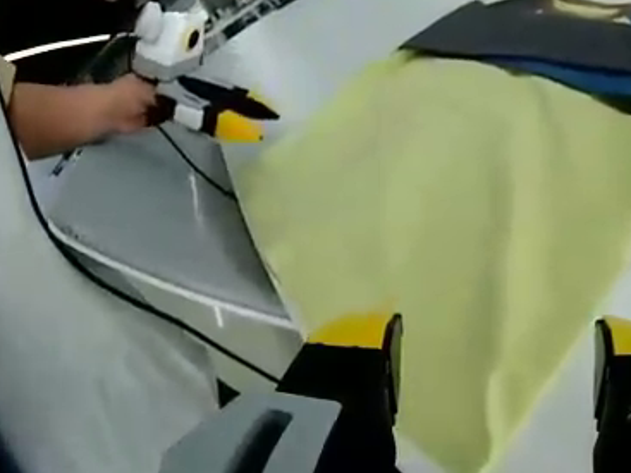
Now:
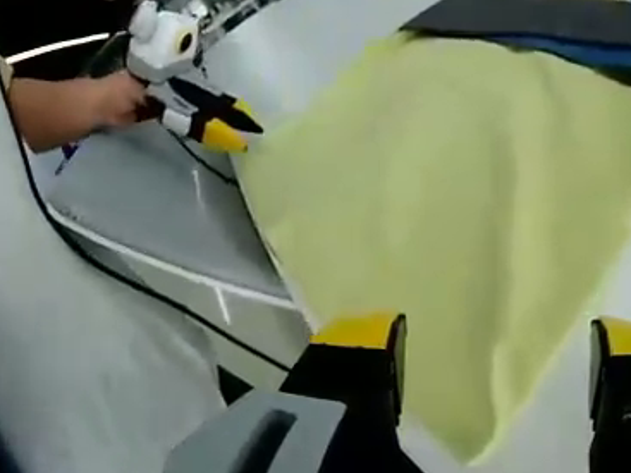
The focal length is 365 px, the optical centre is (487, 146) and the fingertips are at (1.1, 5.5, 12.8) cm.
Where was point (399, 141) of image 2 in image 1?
[399, 163]
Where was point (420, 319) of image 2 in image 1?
[418, 340]
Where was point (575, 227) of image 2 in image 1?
[571, 254]
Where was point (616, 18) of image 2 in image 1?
[615, 41]
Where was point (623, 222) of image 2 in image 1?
[620, 249]
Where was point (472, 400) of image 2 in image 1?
[467, 423]
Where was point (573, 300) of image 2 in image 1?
[569, 325]
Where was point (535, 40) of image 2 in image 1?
[533, 64]
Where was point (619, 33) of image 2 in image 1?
[617, 58]
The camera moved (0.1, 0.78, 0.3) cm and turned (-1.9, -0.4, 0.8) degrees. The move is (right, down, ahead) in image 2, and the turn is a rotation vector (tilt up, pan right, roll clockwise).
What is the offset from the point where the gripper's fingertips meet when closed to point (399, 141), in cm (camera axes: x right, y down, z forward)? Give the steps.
In image 1: (399, 163)
Lens distortion: small
With the camera's turn undone = (399, 163) rotated by (1.9, 0.4, -0.8) degrees = (402, 152)
Disparity in y = 152 - 141 = 11 px
Pixels from centre = 152 - 146 = 6 px
Depth = (focal length · move down - pixels from centre · move ahead) / disparity = (365 · 0.78 - 6 · 0.3) / 11 = (284.7 - 1.8) / 11 = 282.9 / 11 = 25.7 cm
Right of the camera = (x - centre x) · depth / focal length = (399 - 487) · 25.7 / 365 = -6.2 cm
Down from the camera = (y - centre y) · depth / focal length = (141 - 146) · 25.7 / 365 = -0.4 cm
Offset = (right, down, depth) - fingertips = (-6.2, -0.4, 25.7) - (1.1, 5.5, 12.8) = (-7.3, -5.9, 12.9) cm
Would the fingertips close on that exact spot? no
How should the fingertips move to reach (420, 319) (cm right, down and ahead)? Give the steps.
In image 1: (418, 340)
Lens distortion: too large to triangulate
Depth by eye ≈ 14.8 cm
Right of the camera ≈ -3.0 cm
Down from the camera ≈ 7.7 cm
Offset = (right, down, depth) - fingertips = (-3.0, 7.7, 14.8) - (1.1, 5.5, 12.8) = (-4.1, 2.2, 2.0) cm
Would the fingertips close on that exact spot? no
